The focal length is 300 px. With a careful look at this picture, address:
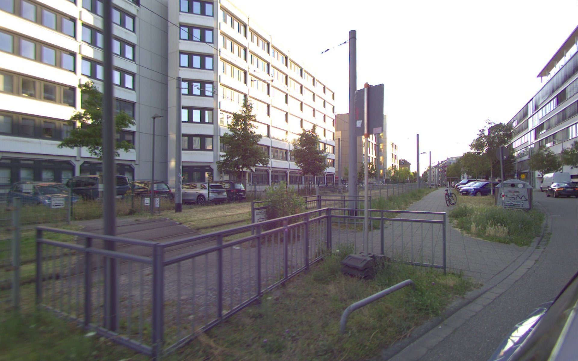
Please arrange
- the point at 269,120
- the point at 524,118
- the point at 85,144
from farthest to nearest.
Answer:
the point at 524,118 > the point at 269,120 > the point at 85,144

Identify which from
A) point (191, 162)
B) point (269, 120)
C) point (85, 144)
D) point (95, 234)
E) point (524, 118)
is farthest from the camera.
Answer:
point (524, 118)

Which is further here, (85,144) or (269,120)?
(269,120)

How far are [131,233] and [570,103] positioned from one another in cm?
6502

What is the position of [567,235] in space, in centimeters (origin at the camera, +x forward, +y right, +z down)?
(845, 798, 158)

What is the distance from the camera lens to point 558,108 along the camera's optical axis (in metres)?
53.8

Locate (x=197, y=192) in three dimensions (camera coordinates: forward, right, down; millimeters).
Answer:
(20372, -5956, 1004)

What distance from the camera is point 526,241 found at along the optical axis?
293 inches

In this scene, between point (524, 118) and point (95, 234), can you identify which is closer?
point (95, 234)

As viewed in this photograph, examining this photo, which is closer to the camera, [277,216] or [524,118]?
[277,216]

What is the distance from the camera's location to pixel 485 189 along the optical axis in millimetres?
27284

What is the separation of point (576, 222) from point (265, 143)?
37.7 meters

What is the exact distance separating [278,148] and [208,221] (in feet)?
127

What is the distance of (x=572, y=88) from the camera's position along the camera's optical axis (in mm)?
47344

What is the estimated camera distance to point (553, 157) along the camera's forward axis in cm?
4463

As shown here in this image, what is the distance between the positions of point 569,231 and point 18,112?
34.9m

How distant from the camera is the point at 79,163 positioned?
2859cm

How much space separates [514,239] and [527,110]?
89093mm

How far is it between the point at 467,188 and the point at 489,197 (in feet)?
20.2

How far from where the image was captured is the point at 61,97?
27.3 m

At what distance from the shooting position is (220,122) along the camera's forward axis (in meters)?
38.1

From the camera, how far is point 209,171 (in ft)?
118

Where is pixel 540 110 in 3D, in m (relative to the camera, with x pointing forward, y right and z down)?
(64.25, 54.86, -13.83)
